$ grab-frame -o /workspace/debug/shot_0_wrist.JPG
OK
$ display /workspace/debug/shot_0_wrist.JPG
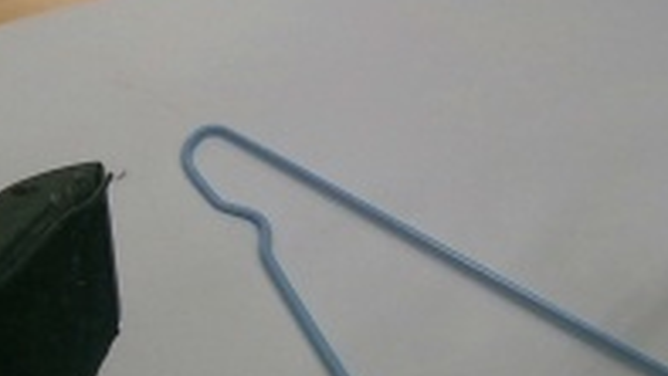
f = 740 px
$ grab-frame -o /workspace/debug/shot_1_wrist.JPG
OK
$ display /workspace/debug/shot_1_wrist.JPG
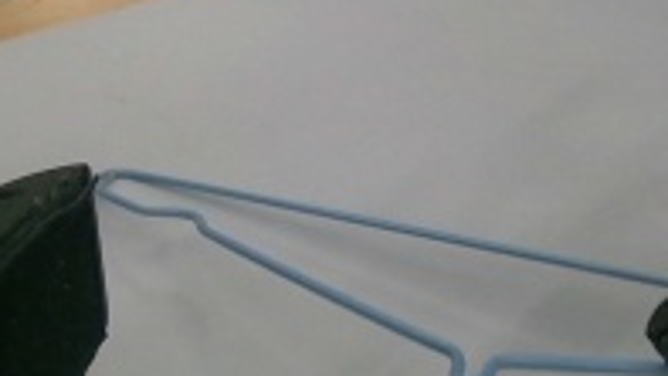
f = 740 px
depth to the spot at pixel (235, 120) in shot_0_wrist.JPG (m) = 0.38
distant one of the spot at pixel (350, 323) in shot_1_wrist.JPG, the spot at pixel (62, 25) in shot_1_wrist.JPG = spot at pixel (62, 25) in shot_1_wrist.JPG
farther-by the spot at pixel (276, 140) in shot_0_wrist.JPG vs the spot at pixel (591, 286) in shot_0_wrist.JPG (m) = 0.06
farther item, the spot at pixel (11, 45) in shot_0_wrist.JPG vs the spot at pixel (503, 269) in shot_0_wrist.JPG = spot at pixel (11, 45) in shot_0_wrist.JPG
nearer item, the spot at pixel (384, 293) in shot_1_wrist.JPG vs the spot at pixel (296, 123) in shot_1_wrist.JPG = spot at pixel (384, 293) in shot_1_wrist.JPG
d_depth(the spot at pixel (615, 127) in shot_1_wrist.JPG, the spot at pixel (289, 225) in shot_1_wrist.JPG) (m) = 0.08
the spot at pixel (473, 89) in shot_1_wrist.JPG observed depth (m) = 0.44
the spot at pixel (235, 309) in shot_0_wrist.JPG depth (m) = 0.29
